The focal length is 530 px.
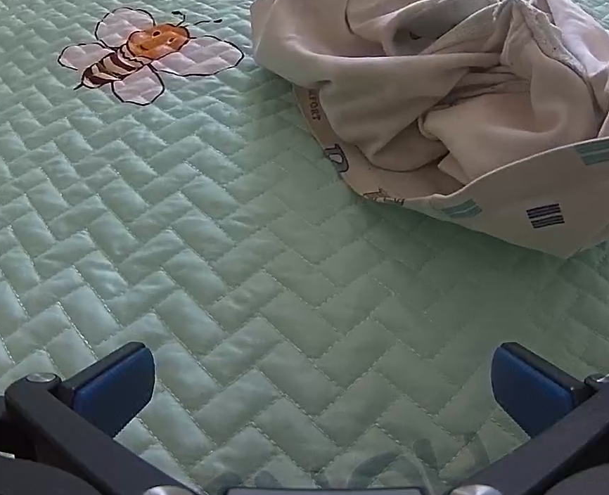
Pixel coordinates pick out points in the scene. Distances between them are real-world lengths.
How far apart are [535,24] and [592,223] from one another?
93 mm

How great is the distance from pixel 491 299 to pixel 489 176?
0.182ft

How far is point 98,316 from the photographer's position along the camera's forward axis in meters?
0.201

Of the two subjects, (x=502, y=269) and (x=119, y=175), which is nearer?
(x=502, y=269)

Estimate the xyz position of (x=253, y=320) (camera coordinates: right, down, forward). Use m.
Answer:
(-0.020, 0.028, 0.201)

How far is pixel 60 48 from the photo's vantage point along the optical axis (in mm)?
339

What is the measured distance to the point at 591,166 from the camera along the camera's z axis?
16.4 centimetres

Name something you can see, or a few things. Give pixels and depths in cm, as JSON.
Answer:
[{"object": "crumpled garment", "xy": [458, 88], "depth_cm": 23.3}, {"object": "quilt", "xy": [36, 173], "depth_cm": 25.4}]

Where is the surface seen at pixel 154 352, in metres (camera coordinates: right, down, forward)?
(-0.057, 0.040, 0.192)

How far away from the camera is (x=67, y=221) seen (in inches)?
9.16

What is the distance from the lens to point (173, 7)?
1.237ft

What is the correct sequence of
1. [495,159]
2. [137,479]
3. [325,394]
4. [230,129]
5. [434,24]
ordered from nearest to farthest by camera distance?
1. [137,479]
2. [325,394]
3. [495,159]
4. [434,24]
5. [230,129]

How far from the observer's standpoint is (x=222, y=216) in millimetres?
233

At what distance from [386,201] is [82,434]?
0.602 ft

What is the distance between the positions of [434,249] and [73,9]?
14.26 inches

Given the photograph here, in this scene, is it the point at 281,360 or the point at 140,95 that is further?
the point at 140,95

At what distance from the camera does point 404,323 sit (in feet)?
0.657

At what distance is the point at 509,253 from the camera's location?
0.220 meters
